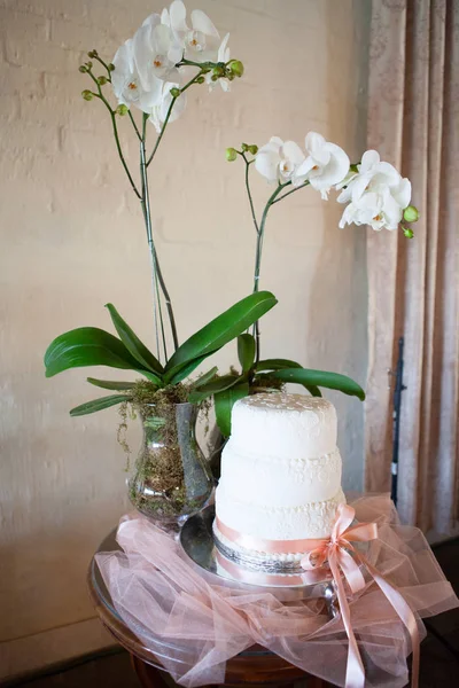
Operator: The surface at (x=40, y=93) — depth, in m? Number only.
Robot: 1.623
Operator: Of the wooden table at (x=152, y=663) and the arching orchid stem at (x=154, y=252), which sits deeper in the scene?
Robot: arching orchid stem
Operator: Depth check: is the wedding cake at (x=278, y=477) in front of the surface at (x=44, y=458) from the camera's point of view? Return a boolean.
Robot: true
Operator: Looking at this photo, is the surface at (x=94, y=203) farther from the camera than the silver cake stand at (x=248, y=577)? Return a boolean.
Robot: true
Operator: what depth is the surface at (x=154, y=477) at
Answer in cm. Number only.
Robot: 125.9
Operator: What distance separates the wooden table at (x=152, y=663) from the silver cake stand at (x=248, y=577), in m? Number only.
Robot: 0.194
